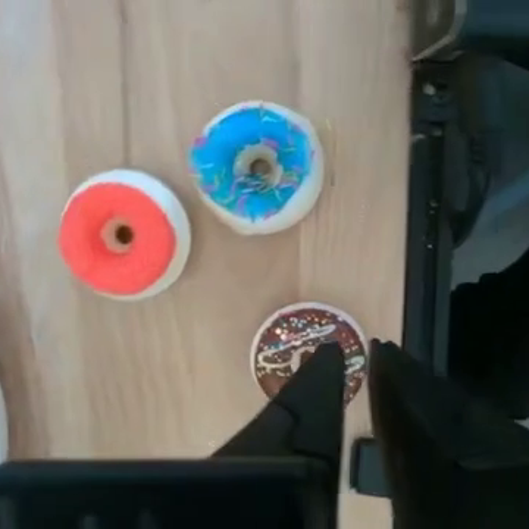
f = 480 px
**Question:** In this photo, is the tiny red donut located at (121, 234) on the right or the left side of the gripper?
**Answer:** Left

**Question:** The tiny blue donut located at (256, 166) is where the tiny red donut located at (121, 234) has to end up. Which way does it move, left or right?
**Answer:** Right

